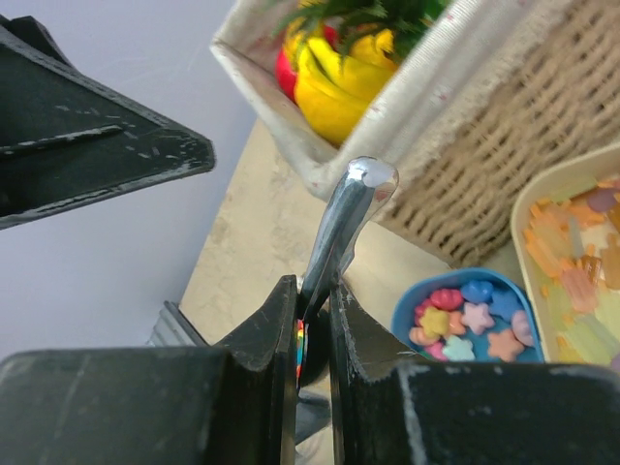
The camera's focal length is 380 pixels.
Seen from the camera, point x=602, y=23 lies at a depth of 19.3 centimetres.
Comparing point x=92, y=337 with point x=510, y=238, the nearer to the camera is point x=510, y=238.
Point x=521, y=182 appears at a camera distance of 25.3 centimetres.
